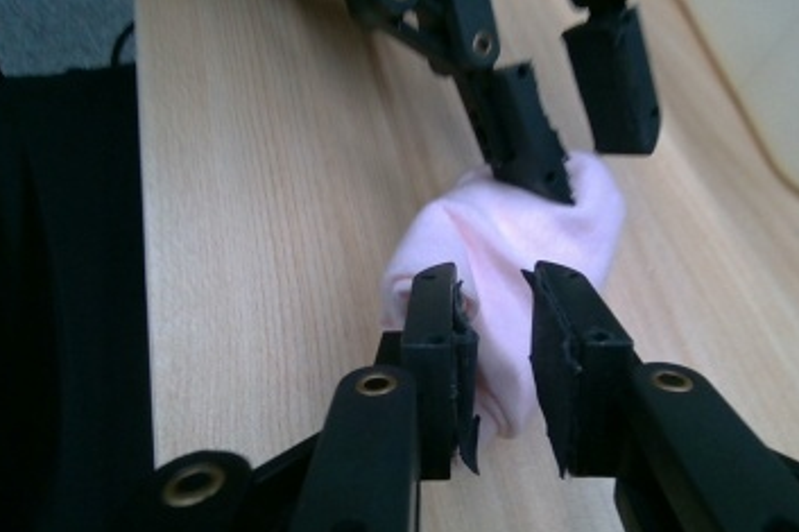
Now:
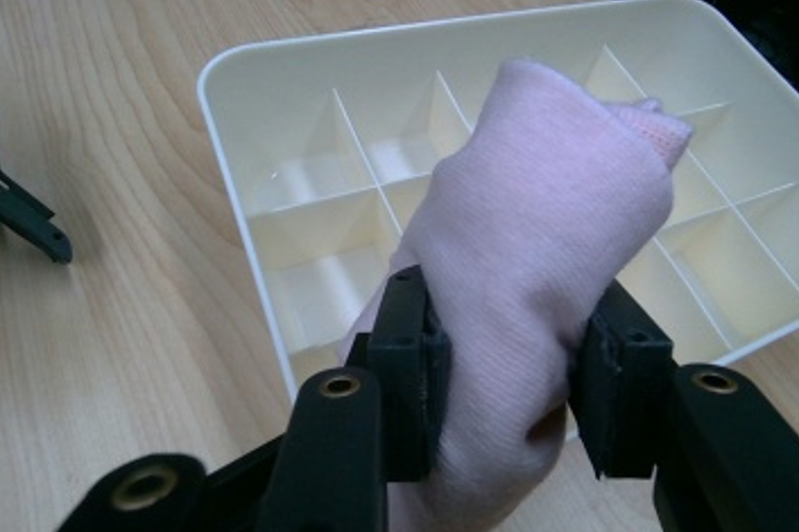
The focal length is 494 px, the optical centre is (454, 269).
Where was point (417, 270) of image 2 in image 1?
on the gripper
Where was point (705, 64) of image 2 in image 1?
out of view
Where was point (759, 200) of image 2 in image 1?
out of view
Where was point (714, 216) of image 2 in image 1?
out of view
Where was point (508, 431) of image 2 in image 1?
moved
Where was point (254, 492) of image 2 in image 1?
on the gripper
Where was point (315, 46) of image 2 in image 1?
out of view
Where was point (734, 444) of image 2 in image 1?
on the gripper
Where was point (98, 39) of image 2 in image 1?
out of view
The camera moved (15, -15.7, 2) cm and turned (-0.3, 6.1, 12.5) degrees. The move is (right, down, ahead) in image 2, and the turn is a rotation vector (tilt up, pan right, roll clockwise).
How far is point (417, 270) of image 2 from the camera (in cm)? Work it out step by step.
Same point in image 1: it moves with the camera, so can't triangulate
Estimated depth ≈ 9.4 cm
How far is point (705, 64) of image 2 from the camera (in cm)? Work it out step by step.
Same point in image 1: out of view, so can't triangulate
Estimated depth ≈ 30.5 cm
